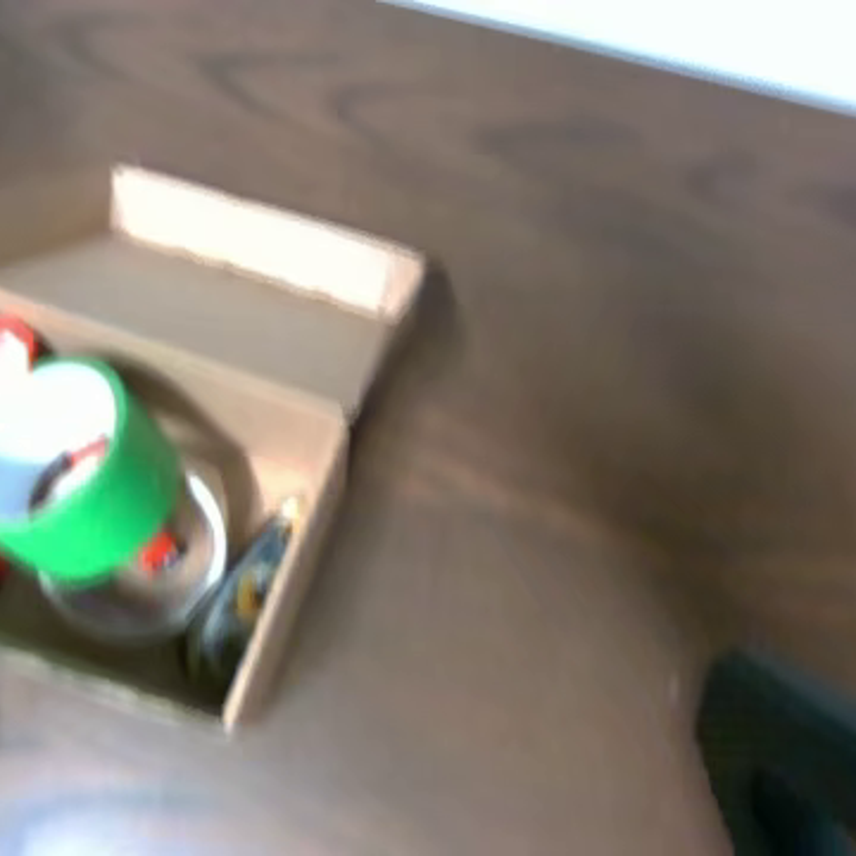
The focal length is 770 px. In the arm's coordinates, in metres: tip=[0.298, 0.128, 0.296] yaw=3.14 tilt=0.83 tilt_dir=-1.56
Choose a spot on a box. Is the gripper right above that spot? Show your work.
Box: at (238, 300)
Spot straight below the gripper: (341, 741)
Offset right in the image ≈ -0.054 m
Offset up in the image ≈ 0.215 m
Image right, in the arm's axes = (cos(yaw), sin(yaw)) = (cos(3.14), sin(3.14)) = (-1.000, 0.002)
Image up, in the arm's axes = (-sin(yaw), cos(yaw)) = (-0.002, -1.000)
Move = offset right · image right + offset up · image up = -0.054 · (-1.000, 0.002) + 0.215 · (-0.002, -1.000) = (0.054, -0.215) m
New position = tip + move = (0.298, 0.128) + (0.054, -0.215) = (0.352, -0.087) m
Length of the move = √(0.054² + (-0.215)²) = 0.222 m
Lined up (within 0.02 m)? 0.222 ≥ 0.02, so no
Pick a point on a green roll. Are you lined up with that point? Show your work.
Green roll: at (77, 533)
Spot straight below the gripper: (341, 741)
Offset right in the image ≈ -0.108 m
Offset up in the image ≈ 0.077 m
Image right, in the arm's axes = (cos(yaw), sin(yaw)) = (cos(3.14), sin(3.14)) = (-1.000, 0.002)
Image up, in the arm's axes = (-sin(yaw), cos(yaw)) = (-0.002, -1.000)
Move = offset right · image right + offset up · image up = -0.108 · (-1.000, 0.002) + 0.077 · (-0.002, -1.000) = (0.108, -0.077) m
New position = tip + move = (0.298, 0.128) + (0.108, -0.077) = (0.406, 0.051) m
Length of the move = √(0.108² + (-0.077)²) = 0.133 m
Lined up (within 0.02 m)? 0.133 ≥ 0.02, so no
